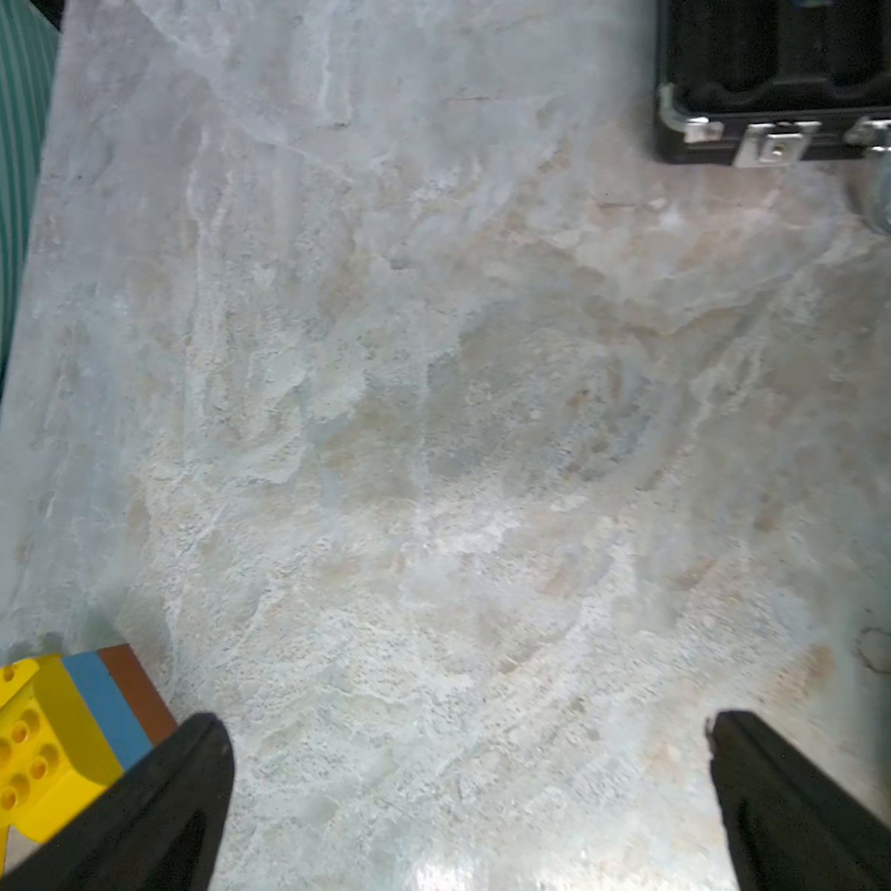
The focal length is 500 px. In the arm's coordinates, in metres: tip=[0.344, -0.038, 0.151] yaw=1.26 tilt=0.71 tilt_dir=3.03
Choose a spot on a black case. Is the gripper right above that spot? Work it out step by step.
Black case: pixel (758, 63)
Going straight down, the gripper lands at: (522, 637)
Error right in the image ≈ 0.125 m
Error up in the image ≈ 0.259 m
Image right, in the arm's axes = (cos(yaw), sin(yaw)) = (cos(1.26), sin(1.26)) = (0.306, 0.952)
Image up, in the arm's axes = (-sin(yaw), cos(yaw)) = (-0.952, 0.306)
Move = error right × image right + error up × image up = 0.125 × (0.306, 0.952) + 0.259 × (-0.952, 0.306) = (-0.208, 0.198) m
Target = tip + move = (0.344, -0.038) + (-0.208, 0.198) = (0.136, 0.160) m
Distance to move = √((-0.208)² + 0.198²) = 0.287 m
Lined up (within 0.02 m)? 0.287 ≥ 0.02, so no
